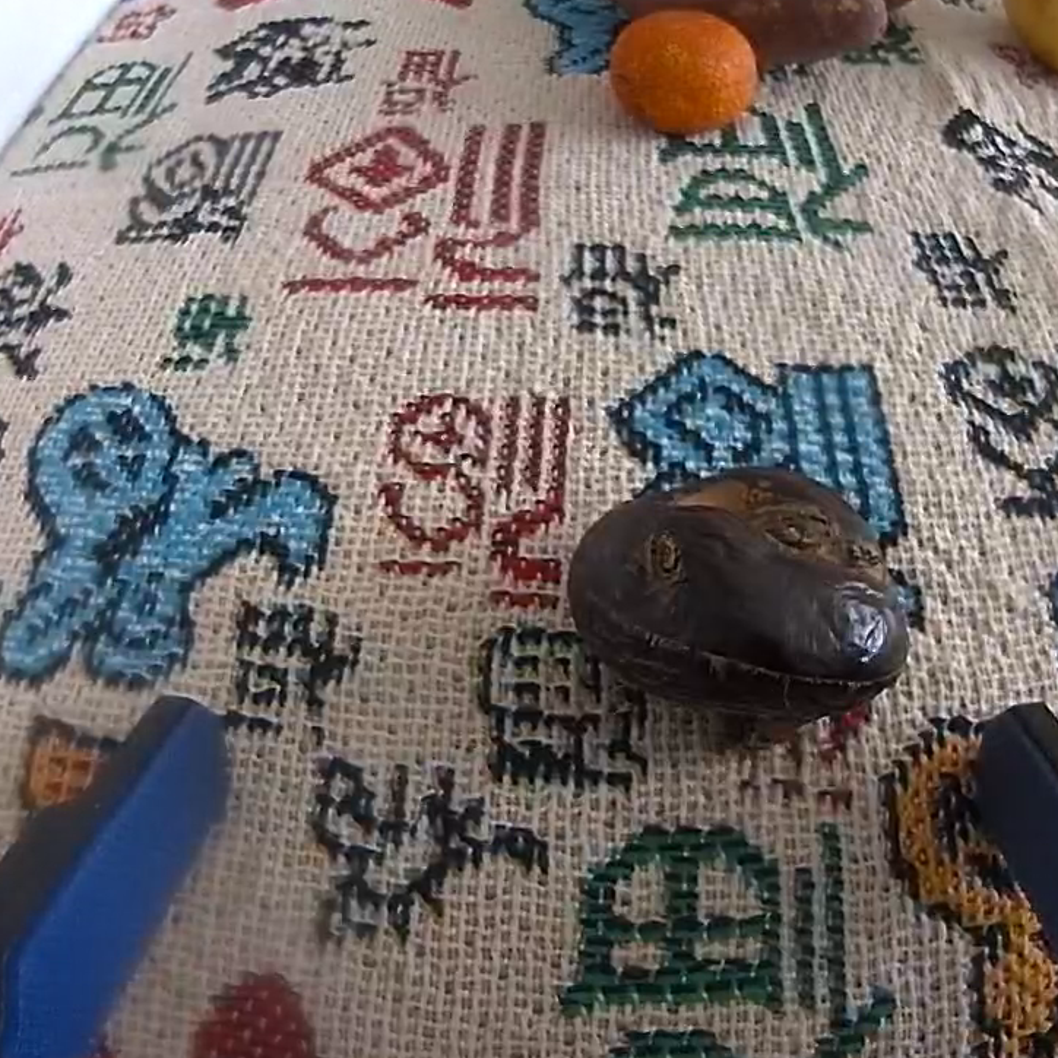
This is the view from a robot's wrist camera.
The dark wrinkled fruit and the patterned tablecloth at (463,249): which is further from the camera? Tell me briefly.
The patterned tablecloth lies farther out.
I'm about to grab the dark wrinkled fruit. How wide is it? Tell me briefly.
roughly 0.037 m
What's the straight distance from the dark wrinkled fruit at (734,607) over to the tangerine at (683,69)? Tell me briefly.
Straight line: 0.125 m.
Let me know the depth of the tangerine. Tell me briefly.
0.176 m from the camera.
